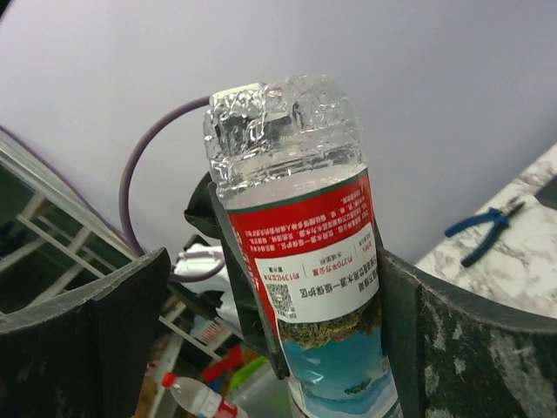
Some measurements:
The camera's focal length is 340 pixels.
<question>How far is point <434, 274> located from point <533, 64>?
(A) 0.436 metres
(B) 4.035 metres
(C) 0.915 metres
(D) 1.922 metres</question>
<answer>(A)</answer>
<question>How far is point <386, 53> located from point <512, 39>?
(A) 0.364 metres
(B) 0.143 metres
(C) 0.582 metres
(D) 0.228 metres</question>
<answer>(D)</answer>
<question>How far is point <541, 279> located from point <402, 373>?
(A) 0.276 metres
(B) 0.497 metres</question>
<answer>(B)</answer>
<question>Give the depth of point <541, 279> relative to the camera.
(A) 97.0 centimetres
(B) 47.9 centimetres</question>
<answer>(B)</answer>
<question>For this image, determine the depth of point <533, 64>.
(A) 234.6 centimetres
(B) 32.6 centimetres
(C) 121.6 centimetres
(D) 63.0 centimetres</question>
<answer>(D)</answer>
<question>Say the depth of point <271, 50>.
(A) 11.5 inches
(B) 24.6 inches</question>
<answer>(B)</answer>
